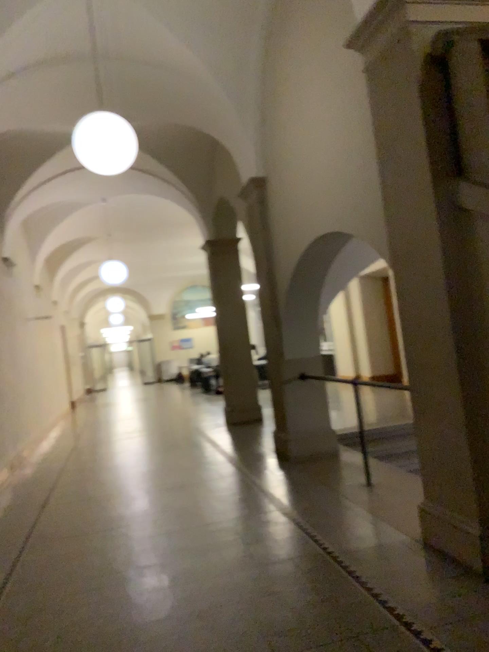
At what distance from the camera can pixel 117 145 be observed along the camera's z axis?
14.6 ft

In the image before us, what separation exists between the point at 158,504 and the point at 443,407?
9.46 feet

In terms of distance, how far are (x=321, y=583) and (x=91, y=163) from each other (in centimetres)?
349

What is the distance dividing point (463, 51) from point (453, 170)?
62 cm

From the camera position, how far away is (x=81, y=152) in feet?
14.4

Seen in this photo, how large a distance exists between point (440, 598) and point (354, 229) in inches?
106

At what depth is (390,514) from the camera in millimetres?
4094

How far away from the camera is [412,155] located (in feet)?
10.4

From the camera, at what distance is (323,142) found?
475cm

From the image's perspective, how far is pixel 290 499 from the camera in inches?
186

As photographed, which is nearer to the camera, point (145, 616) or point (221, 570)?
point (145, 616)

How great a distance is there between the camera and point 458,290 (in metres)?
2.95

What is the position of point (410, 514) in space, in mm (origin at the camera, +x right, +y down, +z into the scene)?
(1237, 1451, 4055)

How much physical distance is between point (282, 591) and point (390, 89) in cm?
304

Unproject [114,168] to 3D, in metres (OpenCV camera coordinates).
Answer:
(-1.07, -1.25, 4.55)

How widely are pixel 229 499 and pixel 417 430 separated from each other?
2.14 meters

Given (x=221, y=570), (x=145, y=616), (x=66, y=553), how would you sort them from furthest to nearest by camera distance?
1. (x=66, y=553)
2. (x=221, y=570)
3. (x=145, y=616)

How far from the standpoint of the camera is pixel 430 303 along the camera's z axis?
3158mm

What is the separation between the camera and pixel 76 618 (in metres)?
3.04

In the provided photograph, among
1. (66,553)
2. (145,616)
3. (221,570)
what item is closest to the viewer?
(145,616)

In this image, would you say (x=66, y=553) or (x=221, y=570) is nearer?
(x=221, y=570)

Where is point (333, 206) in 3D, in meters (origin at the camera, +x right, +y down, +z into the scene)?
(0.77, -0.96, 4.68)
